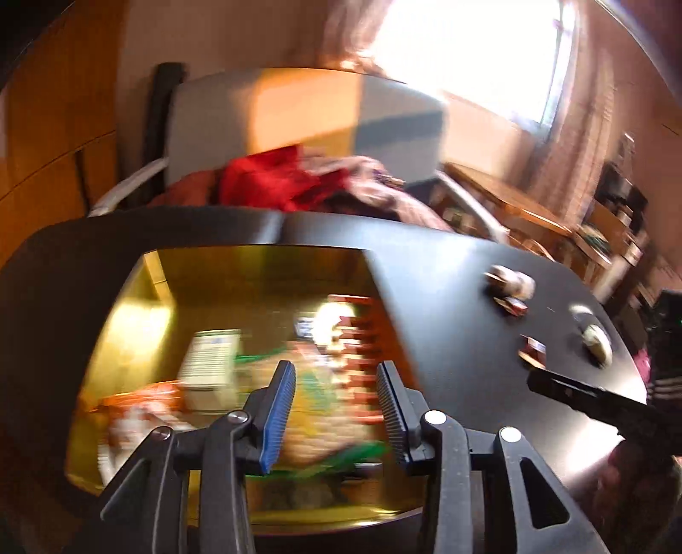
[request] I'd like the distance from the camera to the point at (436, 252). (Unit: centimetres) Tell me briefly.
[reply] The depth of the point at (436, 252) is 45.2 cm.
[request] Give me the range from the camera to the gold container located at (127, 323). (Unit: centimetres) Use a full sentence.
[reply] The distance between the lens and the gold container located at (127, 323) is 21.0 cm.
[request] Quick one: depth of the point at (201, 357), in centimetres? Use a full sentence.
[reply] The camera sees the point at (201, 357) at a depth of 17.8 cm.
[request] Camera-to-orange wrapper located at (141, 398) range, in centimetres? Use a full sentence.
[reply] The z-distance from the camera to the orange wrapper located at (141, 398) is 13.3 cm.
